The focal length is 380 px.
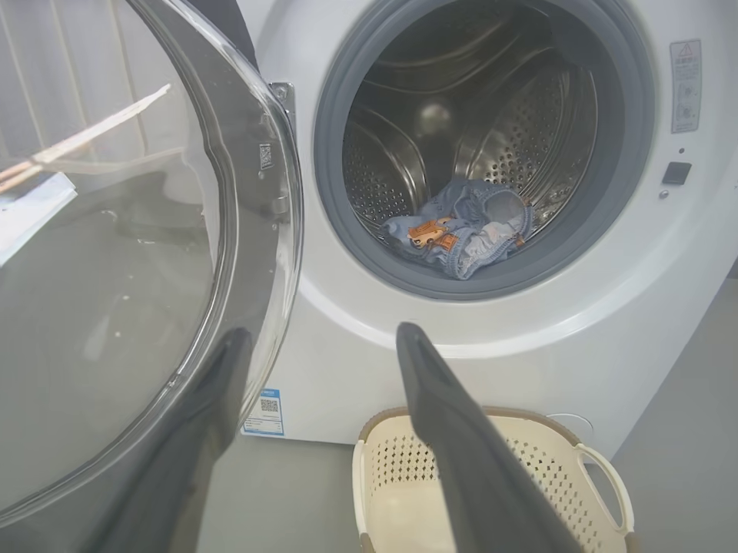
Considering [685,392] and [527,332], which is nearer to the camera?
[527,332]

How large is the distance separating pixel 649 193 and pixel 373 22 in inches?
12.94

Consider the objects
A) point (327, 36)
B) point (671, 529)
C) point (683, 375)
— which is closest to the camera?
point (327, 36)

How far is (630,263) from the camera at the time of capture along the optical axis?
1.479ft

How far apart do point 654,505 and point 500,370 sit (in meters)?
0.344

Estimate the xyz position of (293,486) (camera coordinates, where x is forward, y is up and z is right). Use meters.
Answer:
(0.552, -0.323, -0.115)

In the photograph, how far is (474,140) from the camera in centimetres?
73.0

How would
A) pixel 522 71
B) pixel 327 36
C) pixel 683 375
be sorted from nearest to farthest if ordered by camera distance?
pixel 327 36 < pixel 522 71 < pixel 683 375

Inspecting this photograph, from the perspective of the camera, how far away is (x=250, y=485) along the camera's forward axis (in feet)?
1.791

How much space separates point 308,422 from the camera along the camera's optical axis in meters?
0.578

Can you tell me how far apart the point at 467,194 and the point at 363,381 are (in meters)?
0.298

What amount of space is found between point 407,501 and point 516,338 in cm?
29.2

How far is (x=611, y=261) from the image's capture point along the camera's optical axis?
1.483ft

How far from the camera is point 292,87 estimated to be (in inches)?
14.68

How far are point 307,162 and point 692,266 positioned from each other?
0.432m

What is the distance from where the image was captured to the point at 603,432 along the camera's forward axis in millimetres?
561

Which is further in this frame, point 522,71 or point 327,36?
point 522,71

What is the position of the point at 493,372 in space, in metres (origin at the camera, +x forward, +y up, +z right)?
(0.509, -0.128, 0.165)

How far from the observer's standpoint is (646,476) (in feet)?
2.011

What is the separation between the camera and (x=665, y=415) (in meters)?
0.732

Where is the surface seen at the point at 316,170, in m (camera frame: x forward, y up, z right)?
(0.411, 0.115, -0.057)

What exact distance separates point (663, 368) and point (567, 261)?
8.23 inches

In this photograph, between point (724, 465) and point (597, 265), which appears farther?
point (724, 465)
